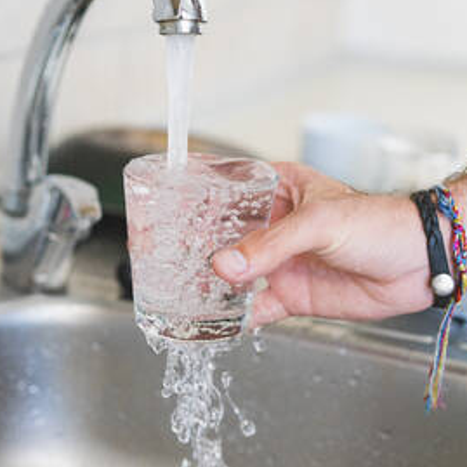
End to end, the faucet handle lever spans about 0.08 m.
The distance between the lens and the clear glass of water at pixel (191,240) is 0.72 m.
